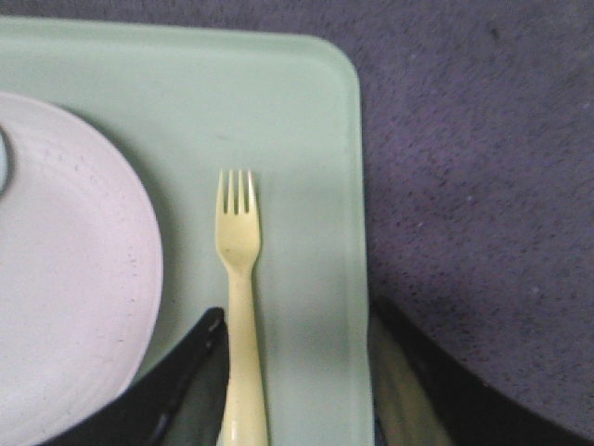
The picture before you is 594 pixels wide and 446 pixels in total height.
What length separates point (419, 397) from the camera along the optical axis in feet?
0.246

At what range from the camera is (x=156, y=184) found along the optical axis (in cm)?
26.4

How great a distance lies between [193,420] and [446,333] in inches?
8.30

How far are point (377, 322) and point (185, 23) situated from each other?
10.10 inches

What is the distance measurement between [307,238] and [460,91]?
14.6cm

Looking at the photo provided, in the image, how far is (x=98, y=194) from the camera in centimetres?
25.4

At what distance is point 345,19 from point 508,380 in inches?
9.62

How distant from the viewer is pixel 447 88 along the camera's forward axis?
30.5 centimetres

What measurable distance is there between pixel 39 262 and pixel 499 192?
0.269 metres

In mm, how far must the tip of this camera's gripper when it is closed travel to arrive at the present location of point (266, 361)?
136

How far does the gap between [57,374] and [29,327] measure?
28 mm

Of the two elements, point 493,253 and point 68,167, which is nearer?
point 68,167

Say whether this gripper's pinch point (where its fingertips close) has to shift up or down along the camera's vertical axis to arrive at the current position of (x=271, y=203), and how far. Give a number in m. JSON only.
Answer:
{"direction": "up", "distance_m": 0.037}

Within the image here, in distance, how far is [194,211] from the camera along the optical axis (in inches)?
10.31

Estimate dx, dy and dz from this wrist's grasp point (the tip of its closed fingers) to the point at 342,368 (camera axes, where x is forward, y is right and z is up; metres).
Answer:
(0.129, 0.023, -0.051)

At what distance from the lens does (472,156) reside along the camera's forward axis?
29.3cm

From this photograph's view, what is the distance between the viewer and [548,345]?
263mm

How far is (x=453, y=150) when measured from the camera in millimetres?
293

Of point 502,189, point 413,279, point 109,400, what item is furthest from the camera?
point 502,189

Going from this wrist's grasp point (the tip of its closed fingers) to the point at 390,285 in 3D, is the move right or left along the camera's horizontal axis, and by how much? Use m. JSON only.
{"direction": "right", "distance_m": 0.052}

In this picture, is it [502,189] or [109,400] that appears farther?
[502,189]

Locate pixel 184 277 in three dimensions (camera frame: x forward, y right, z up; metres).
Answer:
(0.252, -0.060, -0.036)

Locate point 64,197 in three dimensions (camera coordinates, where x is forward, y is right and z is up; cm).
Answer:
(25.4, -12.6, 0.8)

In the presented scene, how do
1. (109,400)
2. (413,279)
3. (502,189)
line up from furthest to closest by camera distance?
(502,189), (413,279), (109,400)

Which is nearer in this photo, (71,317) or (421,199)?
(71,317)

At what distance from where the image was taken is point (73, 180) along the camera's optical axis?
0.255m

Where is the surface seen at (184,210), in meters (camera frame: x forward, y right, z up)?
(0.262, -0.063, 0.001)
